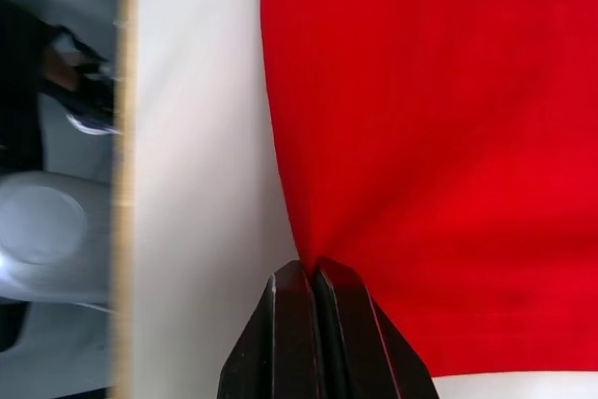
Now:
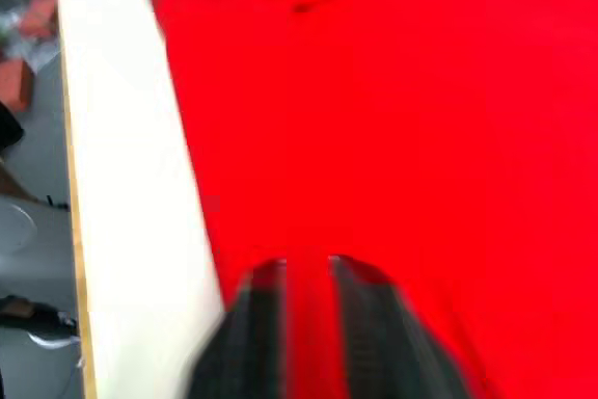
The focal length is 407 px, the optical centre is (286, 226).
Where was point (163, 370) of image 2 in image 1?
[179, 33]
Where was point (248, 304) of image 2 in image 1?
on the gripper
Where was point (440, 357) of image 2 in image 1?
on the gripper
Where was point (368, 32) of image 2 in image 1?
out of view
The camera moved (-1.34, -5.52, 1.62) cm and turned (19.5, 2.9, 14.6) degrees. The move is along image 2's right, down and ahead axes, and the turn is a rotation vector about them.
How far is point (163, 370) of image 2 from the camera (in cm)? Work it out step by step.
Match in image 1: (179, 33)
Lens distortion: small
Without the rotation = (179, 33) rotated by (-19.5, -2.9, -14.6) degrees = (141, 214)
Parallax in y = 214 − 370 = -156 px
Pixels from centre = 214 − 226 = -12 px
Depth = (focal length × move down − pixels from centre × move ahead) / parallax = (407 × (-5.52) − (-12) × 1.62) / (-156) = (-2246.64 − (-19.44)) / (-156) = -2227.2 / (-156) = 14.3 cm
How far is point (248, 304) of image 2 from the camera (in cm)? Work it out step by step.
Match in image 1: it moves with the camera, so can't triangulate
Estimated depth ≈ 7.6 cm
